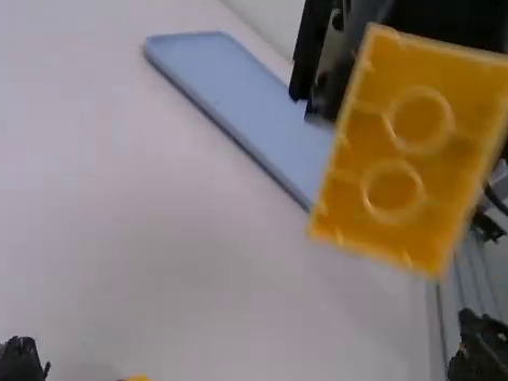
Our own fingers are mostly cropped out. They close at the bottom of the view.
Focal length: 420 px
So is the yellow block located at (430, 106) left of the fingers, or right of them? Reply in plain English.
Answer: From the hand's current position, the yellow block located at (430, 106) is to the right.
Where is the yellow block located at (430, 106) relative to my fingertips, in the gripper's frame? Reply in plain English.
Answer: Using the gripper's own axes, the move from the fingertips to the yellow block located at (430, 106) is 38 mm to the right, 54 mm up and 17 mm forward.
